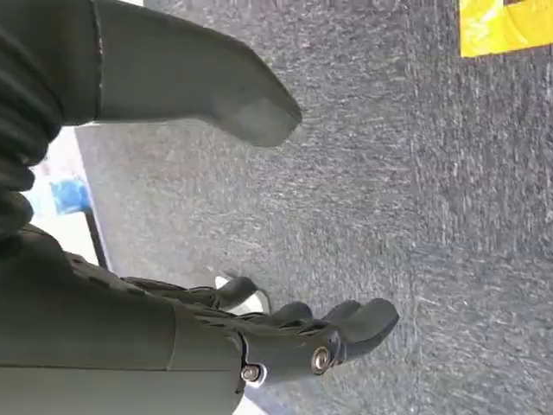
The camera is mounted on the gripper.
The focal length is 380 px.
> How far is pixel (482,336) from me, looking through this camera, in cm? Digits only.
64.8
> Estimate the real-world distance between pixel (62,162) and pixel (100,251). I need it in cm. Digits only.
72.3
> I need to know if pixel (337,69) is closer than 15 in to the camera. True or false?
false
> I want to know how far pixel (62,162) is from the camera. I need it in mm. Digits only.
2849
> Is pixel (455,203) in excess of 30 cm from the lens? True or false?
true
